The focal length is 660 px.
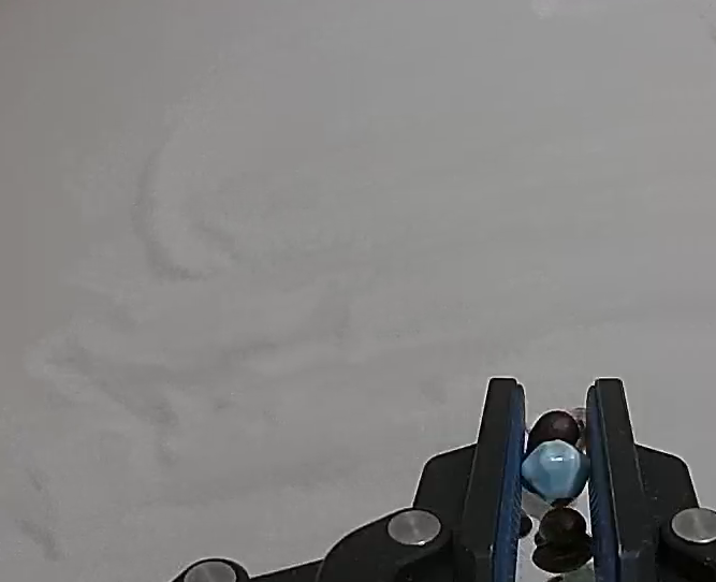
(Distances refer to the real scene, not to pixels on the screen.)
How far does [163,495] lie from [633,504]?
30.8 cm

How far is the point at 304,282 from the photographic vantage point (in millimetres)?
418

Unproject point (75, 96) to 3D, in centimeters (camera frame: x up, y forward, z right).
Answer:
(19.5, 65.4, -31.9)

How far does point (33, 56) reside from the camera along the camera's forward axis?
2.485 ft

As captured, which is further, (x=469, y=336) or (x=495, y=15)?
(x=495, y=15)

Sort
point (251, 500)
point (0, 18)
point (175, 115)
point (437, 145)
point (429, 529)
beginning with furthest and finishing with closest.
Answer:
1. point (0, 18)
2. point (175, 115)
3. point (437, 145)
4. point (251, 500)
5. point (429, 529)

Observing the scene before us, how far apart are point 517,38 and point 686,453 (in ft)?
1.408

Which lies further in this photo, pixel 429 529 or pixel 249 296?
pixel 249 296

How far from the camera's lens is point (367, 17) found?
2.119 feet

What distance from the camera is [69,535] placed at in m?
0.331

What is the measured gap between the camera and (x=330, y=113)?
53.9cm

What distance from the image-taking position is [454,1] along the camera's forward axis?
0.645 m

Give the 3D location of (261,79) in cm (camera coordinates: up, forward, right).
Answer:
(19.1, 59.4, -9.7)

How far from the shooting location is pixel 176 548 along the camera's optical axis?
0.317 meters

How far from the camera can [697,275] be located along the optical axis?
363mm

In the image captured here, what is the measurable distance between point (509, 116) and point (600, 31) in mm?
171

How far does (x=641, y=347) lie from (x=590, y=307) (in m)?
0.039

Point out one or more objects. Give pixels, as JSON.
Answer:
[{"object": "bead bracelet", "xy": [558, 511]}]
